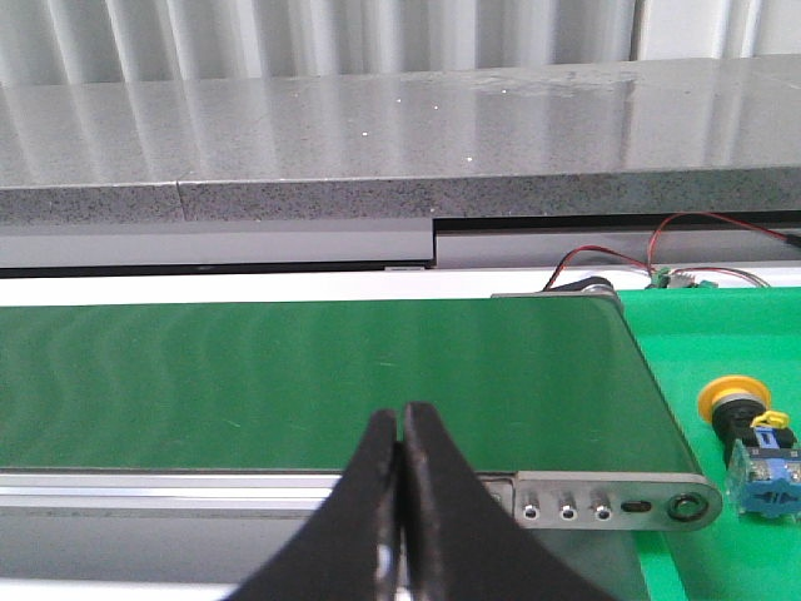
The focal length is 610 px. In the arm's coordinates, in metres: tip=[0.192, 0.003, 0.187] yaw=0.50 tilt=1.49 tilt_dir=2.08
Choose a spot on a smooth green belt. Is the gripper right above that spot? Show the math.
Smooth green belt: at (314, 377)
Going straight down, the gripper lands: below the image
Error right in the image ~ -0.055 m
Error up in the image ~ 0.181 m
Image right, in the arm's axes = (cos(yaw), sin(yaw)) = (cos(0.50), sin(0.50)) = (0.878, 0.479)
Image up, in the arm's axes = (-sin(yaw), cos(yaw)) = (-0.479, 0.878)
Move = error right * image right + error up * image up = -0.055 * (0.878, 0.479) + 0.181 * (-0.479, 0.878) = (-0.135, 0.133) m
Target = tip + move = (0.192, 0.003) + (-0.135, 0.133) = (0.057, 0.136) m
Length of the move = sqrt((-0.135)**2 + 0.133**2) = 0.190 m
Lined up (within 0.02 m)? 0.190 >= 0.02, so no
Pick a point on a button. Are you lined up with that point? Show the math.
Button: at (750, 432)
Going straight down, the gripper lands: below the image
Error right in the image ~ 0.171 m
Error up in the image ~ 0.172 m
Image right, in the arm's axes = (cos(yaw), sin(yaw)) = (cos(0.50), sin(0.50)) = (0.878, 0.479)
Image up, in the arm's axes = (-sin(yaw), cos(yaw)) = (-0.479, 0.878)
Move = error right * image right + error up * image up = 0.171 * (0.878, 0.479) + 0.172 * (-0.479, 0.878) = (0.068, 0.233) m
Target = tip + move = (0.192, 0.003) + (0.068, 0.233) = (0.260, 0.236) m
Length of the move = sqrt(0.068**2 + 0.233**2) = 0.243 m
Lined up (within 0.02 m)? 0.243 >= 0.02, so no
